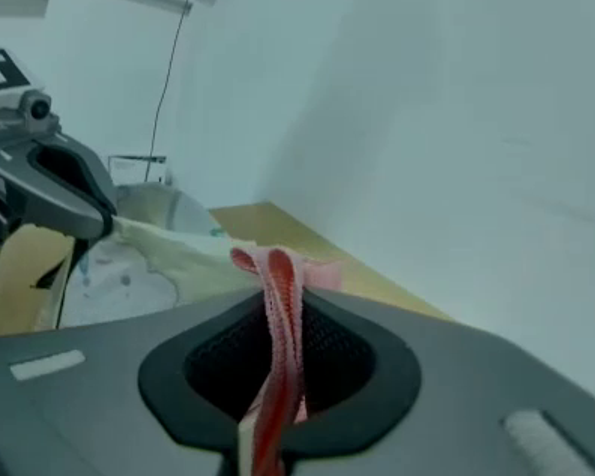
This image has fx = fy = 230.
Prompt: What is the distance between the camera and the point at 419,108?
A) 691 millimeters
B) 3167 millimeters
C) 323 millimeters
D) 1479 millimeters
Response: C) 323 millimeters

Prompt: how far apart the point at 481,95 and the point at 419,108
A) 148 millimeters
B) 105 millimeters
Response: B) 105 millimeters

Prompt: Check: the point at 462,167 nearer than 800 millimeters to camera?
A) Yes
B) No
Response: A) Yes

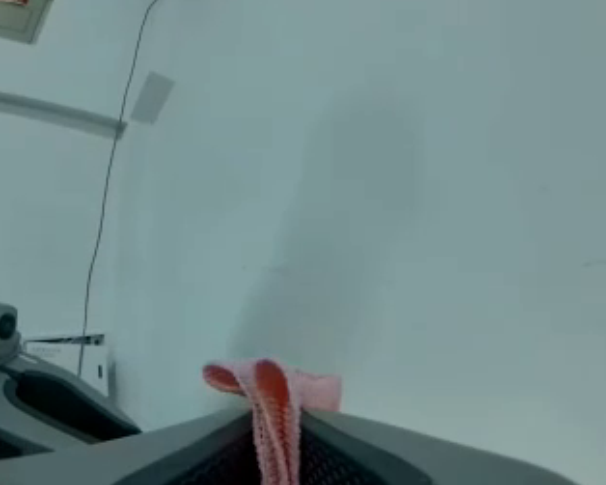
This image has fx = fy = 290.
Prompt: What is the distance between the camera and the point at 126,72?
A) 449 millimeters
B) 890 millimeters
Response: B) 890 millimeters

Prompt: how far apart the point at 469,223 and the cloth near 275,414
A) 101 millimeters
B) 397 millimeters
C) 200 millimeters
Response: B) 397 millimeters

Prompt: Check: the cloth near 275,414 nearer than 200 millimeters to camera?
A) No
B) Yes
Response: B) Yes

